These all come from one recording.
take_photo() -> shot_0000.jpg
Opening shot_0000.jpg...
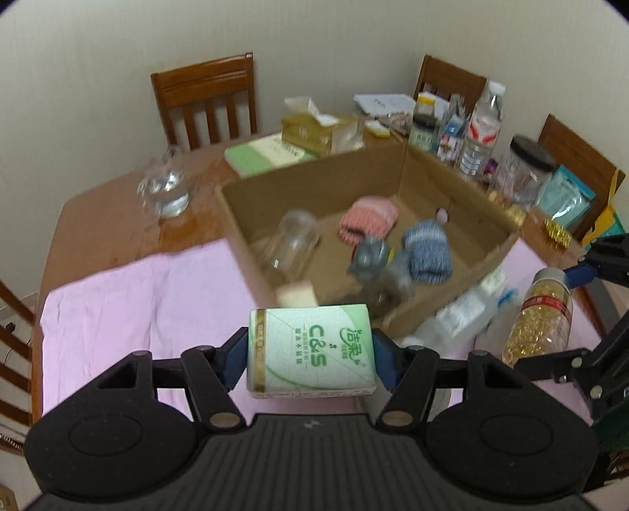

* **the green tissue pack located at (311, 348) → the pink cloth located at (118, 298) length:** 12.4 inches
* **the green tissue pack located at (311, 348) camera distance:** 5.3 inches
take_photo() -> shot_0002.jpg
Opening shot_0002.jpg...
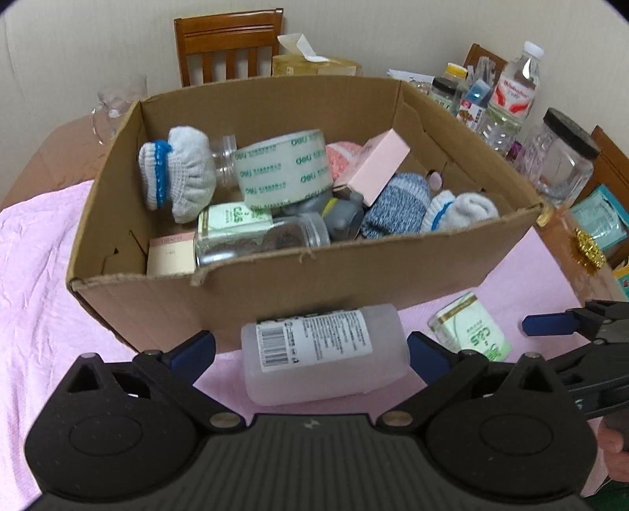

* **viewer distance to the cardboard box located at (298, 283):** 5.0 inches
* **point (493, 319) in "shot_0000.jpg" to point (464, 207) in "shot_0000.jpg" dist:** 6.2 inches
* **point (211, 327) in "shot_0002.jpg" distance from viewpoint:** 5.6 inches
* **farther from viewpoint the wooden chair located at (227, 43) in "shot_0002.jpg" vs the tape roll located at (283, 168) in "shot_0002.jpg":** the wooden chair
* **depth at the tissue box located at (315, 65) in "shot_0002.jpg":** 13.6 inches
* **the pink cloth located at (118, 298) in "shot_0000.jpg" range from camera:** 12.7 inches
